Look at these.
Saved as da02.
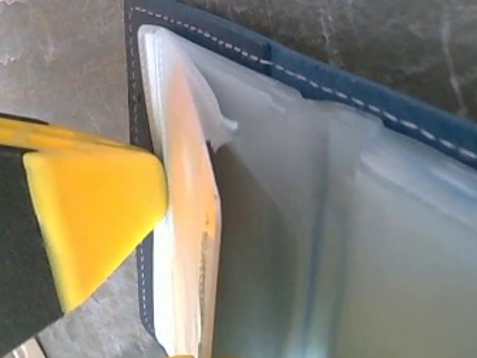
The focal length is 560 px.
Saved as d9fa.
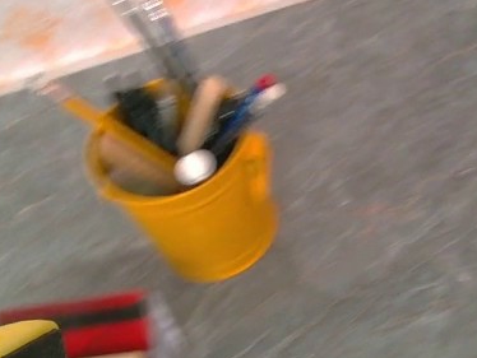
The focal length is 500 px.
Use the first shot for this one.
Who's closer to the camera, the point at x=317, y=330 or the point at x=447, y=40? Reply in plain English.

Going with the point at x=447, y=40.

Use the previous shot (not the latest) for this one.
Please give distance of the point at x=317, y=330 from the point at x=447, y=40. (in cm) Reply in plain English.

My estimate is 5.9 centimeters.

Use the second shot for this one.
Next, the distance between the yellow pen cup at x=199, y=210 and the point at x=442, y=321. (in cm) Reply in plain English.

That's roughly 17.3 centimeters.

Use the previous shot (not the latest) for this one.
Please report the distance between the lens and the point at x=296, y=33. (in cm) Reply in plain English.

Maybe 9.9 centimeters.

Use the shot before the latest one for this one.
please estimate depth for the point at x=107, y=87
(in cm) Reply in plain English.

It's about 15.7 centimeters away.

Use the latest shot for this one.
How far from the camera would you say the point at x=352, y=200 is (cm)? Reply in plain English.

The point at x=352, y=200 sits about 37.7 centimeters away.

